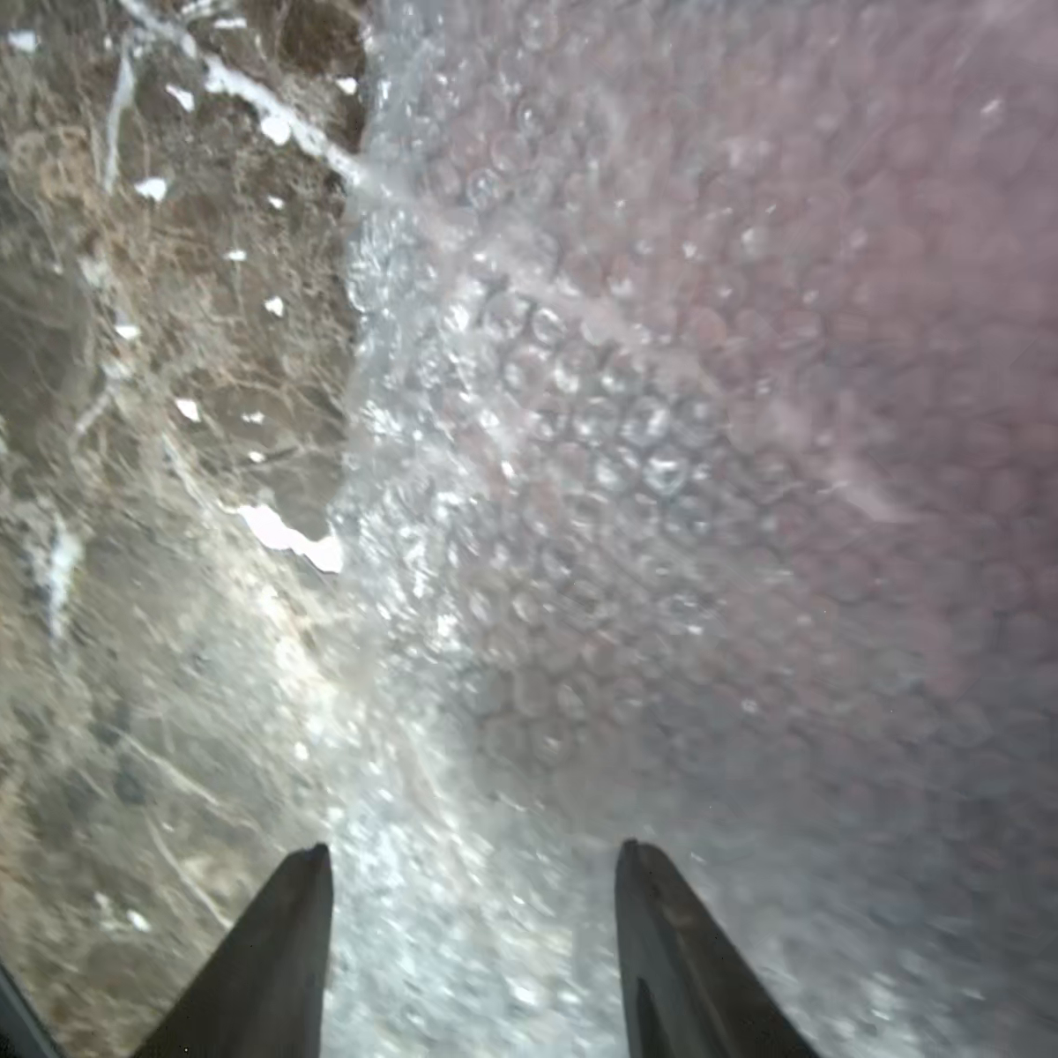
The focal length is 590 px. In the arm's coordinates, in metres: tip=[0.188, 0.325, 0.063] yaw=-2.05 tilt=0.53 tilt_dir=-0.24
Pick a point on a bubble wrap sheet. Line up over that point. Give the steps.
Bubble wrap sheet: pixel (828, 509)
Where the gripper would land: (494, 779)
Offset right in the picture: about 0.074 m
Offset up in the picture: about 0.060 m
Picture right, in the arm's axes = (cos(yaw), sin(yaw)) = (cos(-2.05), sin(-2.05)) = (-0.461, -0.887)
Picture up, in the arm's axes = (-sin(yaw), cos(yaw)) = (0.887, -0.461)
Move = offset right * picture right + offset up * picture up = 0.074 * (-0.461, -0.887) + 0.060 * (0.887, -0.461) = (0.019, -0.093) m
Goal = tip + move = (0.188, 0.325) + (0.019, -0.093) = (0.207, 0.232) m
Distance to move = sqrt(0.019^2 + (-0.093)^2) = 0.095 m
Lined up before the move (within 0.02 m)? 0.095 >= 0.02, so no
